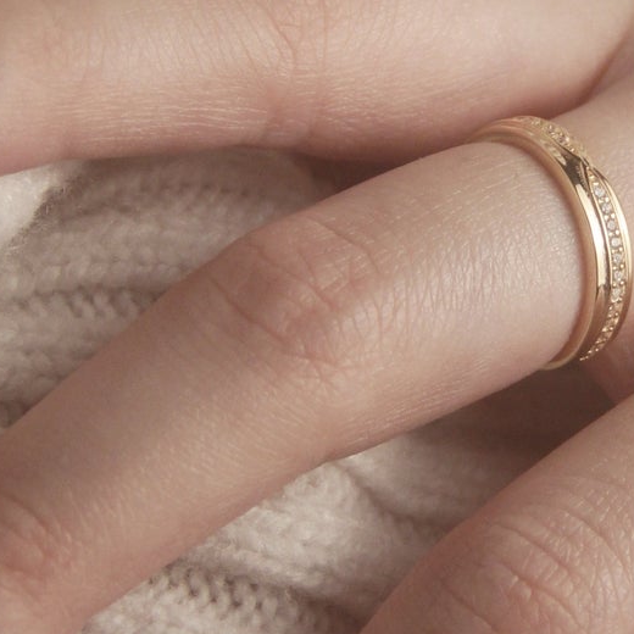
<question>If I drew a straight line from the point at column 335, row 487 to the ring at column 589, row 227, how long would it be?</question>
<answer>The straight-line distance between the point at column 335, row 487 and the ring at column 589, row 227 is 3.0 cm.</answer>
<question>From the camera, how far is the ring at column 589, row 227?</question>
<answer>Relative to the camera, the ring at column 589, row 227 sits at a depth of 17.0 cm.</answer>
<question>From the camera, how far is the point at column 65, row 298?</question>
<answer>The z-distance from the camera to the point at column 65, row 298 is 17.5 cm.</answer>
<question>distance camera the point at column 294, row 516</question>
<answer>The camera depth at the point at column 294, row 516 is 17.3 cm.</answer>
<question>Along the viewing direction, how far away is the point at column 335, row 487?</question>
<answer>The picture puts the point at column 335, row 487 at a depth of 17.6 cm.</answer>
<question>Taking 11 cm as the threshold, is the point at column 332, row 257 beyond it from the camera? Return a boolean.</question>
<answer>True</answer>
